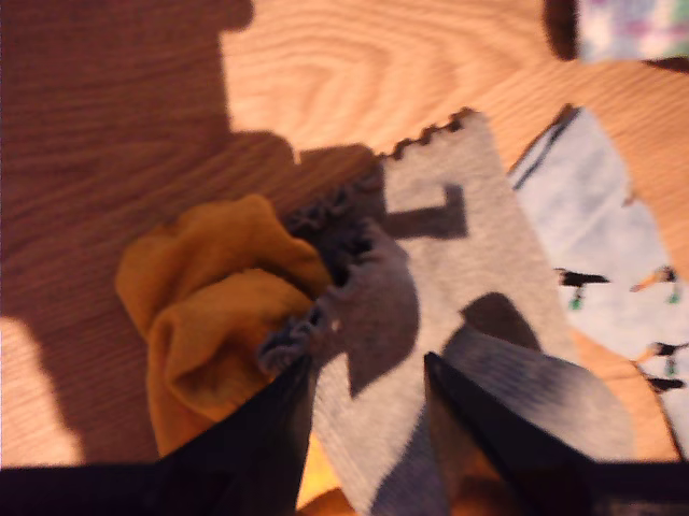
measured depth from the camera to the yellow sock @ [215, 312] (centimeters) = 14
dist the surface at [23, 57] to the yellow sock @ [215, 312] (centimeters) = 10
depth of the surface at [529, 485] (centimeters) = 7
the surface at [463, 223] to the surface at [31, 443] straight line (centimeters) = 17
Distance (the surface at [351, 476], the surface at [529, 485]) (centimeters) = 10
